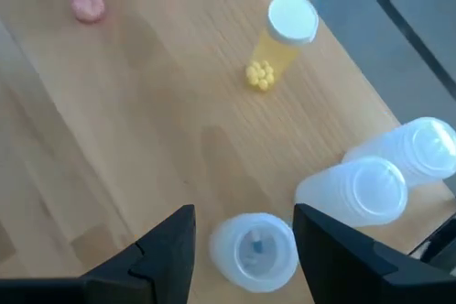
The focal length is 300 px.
how far ahead of the gripper tips is the yellow bottle at (x=279, y=41) along its axis -> 0.065 m in the pointing direction.
What's the horizontal offset of the yellow bottle at (x=279, y=41) from the tool tip in this view? -> From here, 0.019 m to the right.
Tell me whether the hand should shift up or down, as the wrist camera sees it, to point at the yellow bottle at (x=279, y=41). -> Camera frame says up.
